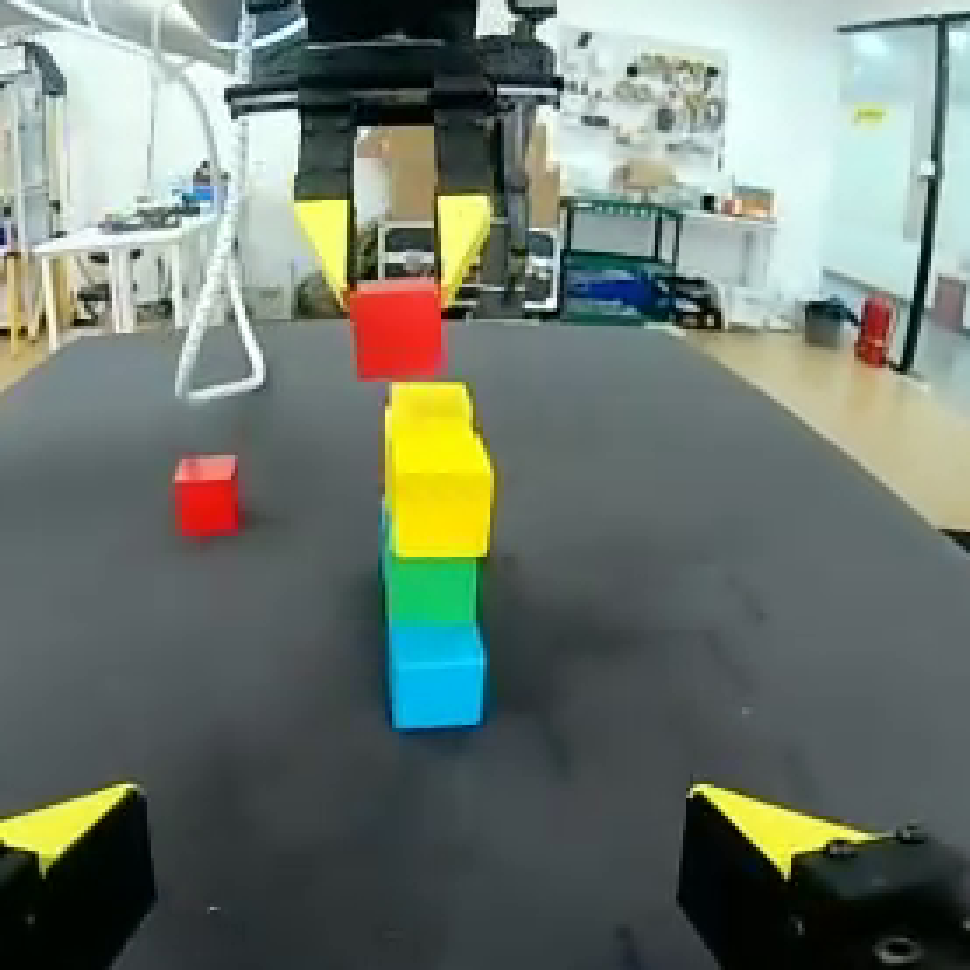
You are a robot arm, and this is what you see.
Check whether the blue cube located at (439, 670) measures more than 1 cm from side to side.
yes
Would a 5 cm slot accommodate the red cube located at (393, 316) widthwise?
yes
